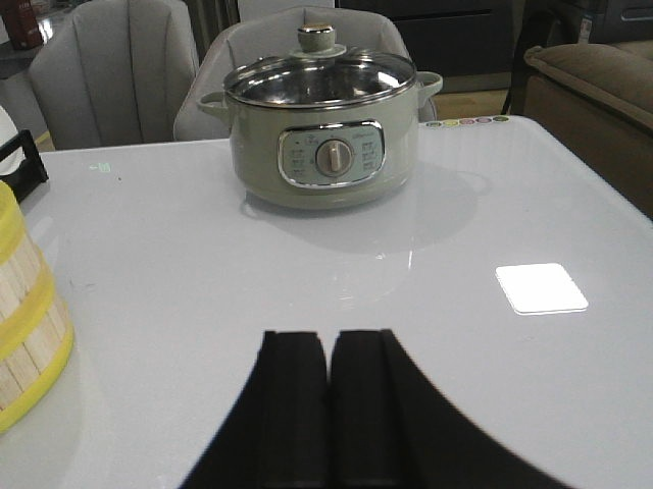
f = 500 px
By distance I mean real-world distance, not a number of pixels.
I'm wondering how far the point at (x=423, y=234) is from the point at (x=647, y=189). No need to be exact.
Roughly 82 cm in a straight line.
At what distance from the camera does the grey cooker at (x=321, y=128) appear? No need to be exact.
Somewhere near 54 cm.
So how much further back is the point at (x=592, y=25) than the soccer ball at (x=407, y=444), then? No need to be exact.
I can't find the soccer ball in this picture.
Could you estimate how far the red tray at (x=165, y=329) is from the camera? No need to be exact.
I'd need a view that shows the red tray, and this one doesn't.
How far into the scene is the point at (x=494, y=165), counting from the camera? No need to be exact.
Around 70 cm.
